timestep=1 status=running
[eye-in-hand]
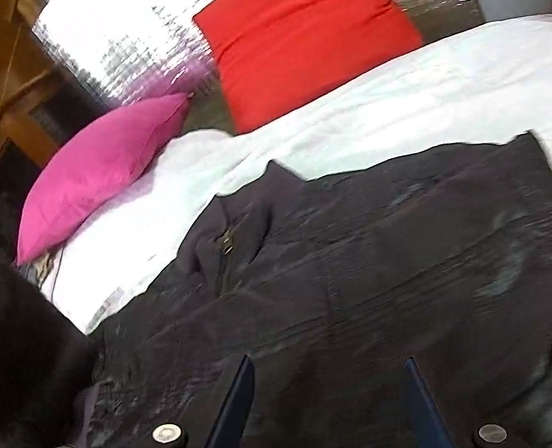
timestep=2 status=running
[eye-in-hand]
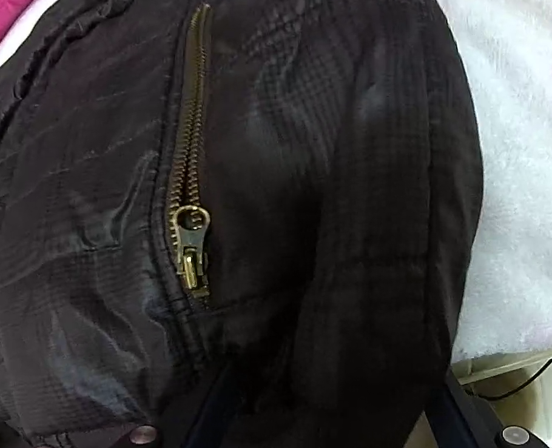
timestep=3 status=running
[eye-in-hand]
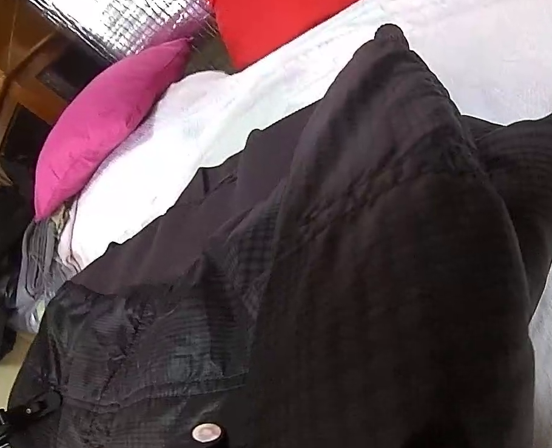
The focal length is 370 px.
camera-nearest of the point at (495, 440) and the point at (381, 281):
point at (495, 440)
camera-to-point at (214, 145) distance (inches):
19.9
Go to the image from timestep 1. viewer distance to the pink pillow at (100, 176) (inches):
21.2
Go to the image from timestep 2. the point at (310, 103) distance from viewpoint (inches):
4.2
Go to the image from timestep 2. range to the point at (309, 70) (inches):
4.3
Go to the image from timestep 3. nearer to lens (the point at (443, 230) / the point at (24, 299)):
point at (443, 230)
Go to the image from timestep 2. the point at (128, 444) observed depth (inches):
2.5
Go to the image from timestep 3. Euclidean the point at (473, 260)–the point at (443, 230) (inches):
0.4
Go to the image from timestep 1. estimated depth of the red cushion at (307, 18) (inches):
24.8
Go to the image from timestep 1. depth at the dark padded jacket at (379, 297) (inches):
7.8
